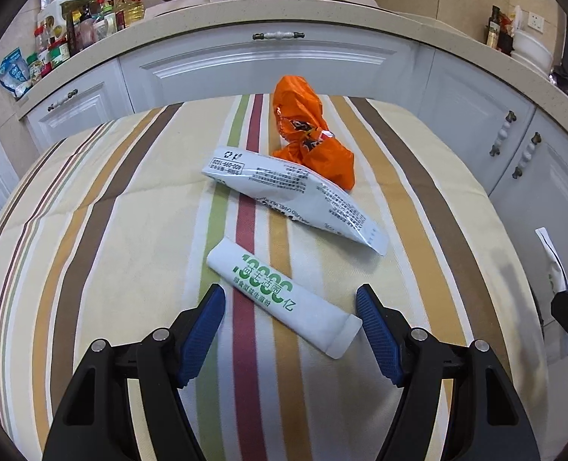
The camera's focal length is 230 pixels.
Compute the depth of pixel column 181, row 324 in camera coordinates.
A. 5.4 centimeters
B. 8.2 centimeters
B.
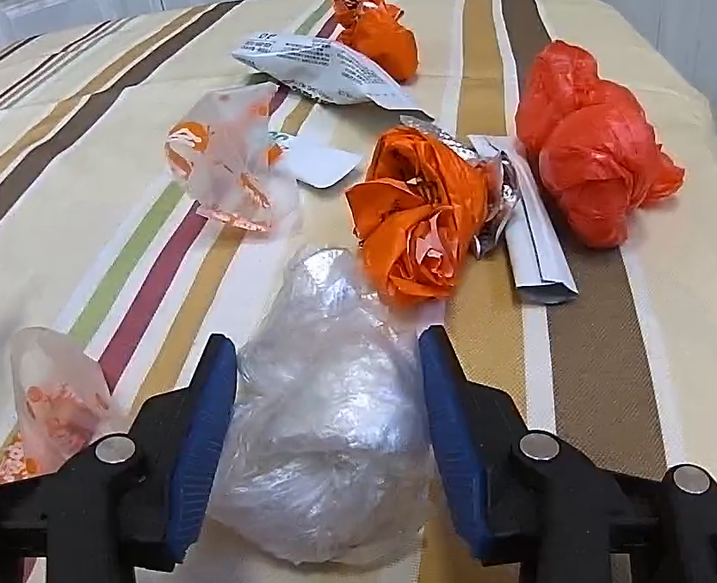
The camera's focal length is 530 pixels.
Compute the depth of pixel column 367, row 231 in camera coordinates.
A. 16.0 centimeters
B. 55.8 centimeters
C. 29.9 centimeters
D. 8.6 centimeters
A.
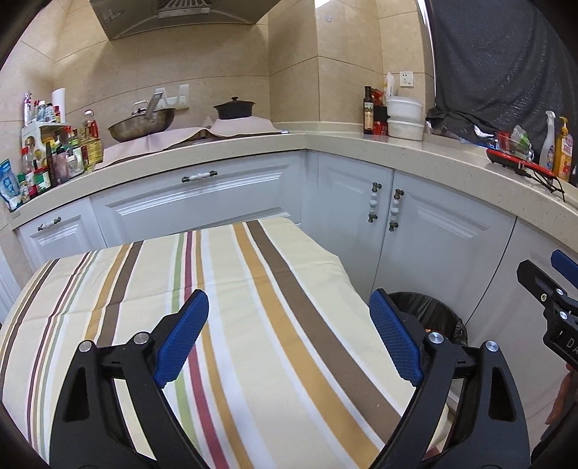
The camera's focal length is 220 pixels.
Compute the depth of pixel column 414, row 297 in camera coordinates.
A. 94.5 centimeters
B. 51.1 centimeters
B.
